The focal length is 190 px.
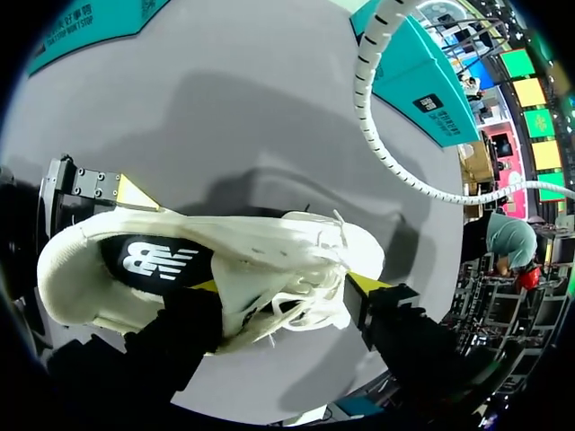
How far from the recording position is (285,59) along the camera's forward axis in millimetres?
207

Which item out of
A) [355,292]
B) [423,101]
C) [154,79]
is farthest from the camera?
[423,101]

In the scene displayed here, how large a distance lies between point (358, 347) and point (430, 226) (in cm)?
30.4

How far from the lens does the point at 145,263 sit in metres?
0.10

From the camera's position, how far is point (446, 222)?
1.343 ft

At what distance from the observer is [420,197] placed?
13.09 inches

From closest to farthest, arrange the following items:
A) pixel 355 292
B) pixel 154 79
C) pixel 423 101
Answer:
pixel 355 292 → pixel 154 79 → pixel 423 101

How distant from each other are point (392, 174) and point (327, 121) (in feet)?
0.48

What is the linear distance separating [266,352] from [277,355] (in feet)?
0.06

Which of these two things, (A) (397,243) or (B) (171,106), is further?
(A) (397,243)

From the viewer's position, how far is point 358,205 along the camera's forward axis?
246mm

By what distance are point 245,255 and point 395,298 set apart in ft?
0.28

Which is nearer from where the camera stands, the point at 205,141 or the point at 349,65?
the point at 205,141

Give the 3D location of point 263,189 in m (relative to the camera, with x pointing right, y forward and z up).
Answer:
(-0.028, 0.190, 0.018)

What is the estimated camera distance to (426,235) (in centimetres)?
34.2

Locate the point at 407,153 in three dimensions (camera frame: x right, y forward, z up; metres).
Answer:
(0.229, 0.316, 0.104)

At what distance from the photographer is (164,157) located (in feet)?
0.48

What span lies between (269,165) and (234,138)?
45 mm

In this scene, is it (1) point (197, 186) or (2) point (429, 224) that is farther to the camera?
(2) point (429, 224)

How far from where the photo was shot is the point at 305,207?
0.21 meters

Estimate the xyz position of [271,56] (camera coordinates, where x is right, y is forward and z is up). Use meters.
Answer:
(-0.027, 0.198, 0.204)

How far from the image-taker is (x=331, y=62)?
0.800ft

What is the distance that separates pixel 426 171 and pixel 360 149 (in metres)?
0.23
